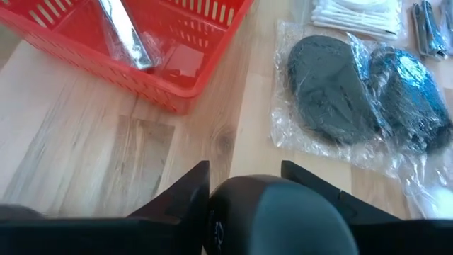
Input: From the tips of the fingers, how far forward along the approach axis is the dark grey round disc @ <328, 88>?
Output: The dark grey round disc @ <328, 88> is 8.1 cm ahead.
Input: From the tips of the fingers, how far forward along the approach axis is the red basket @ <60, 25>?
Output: The red basket @ <60, 25> is 10.2 cm ahead.
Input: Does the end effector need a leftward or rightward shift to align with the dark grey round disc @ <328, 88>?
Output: The dark grey round disc @ <328, 88>? right.
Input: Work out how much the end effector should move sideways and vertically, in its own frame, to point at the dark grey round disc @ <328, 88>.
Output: In the gripper's frame, pointing the fingers straight at the dark grey round disc @ <328, 88> calls for a shift of 6.7 cm to the right and 2.5 cm up.
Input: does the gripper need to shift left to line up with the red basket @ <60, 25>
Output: yes
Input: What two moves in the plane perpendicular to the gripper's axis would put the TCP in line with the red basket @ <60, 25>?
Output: To center the red basket @ <60, 25> on the tool axis, the gripper moves 14.4 cm to the left and 7.2 cm up.
